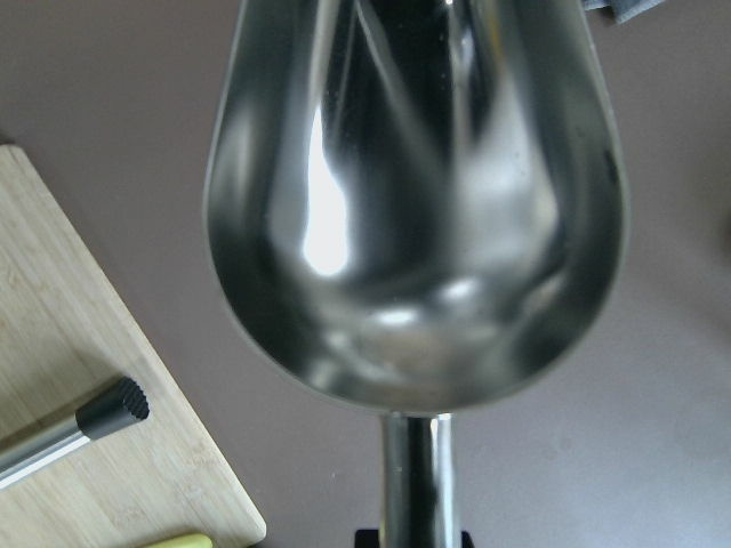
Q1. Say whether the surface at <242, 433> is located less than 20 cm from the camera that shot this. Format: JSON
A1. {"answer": false}

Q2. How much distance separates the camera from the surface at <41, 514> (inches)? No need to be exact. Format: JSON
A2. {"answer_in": 14}

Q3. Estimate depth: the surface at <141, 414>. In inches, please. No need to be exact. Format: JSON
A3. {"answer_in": 13}

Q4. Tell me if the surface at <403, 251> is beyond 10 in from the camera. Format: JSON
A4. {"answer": false}

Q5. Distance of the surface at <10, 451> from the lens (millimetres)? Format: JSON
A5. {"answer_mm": 336}

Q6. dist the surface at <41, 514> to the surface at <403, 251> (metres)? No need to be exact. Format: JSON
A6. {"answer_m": 0.36}

